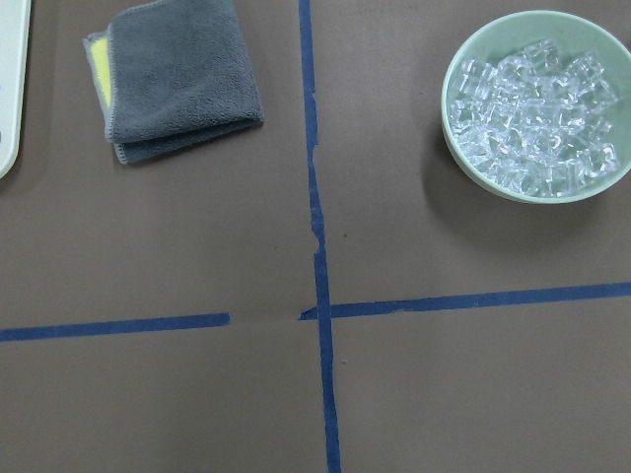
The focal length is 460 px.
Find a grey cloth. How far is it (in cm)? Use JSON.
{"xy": [184, 91], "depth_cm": 36.4}
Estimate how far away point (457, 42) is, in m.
0.37
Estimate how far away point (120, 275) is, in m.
0.36
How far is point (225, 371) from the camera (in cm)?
34.3
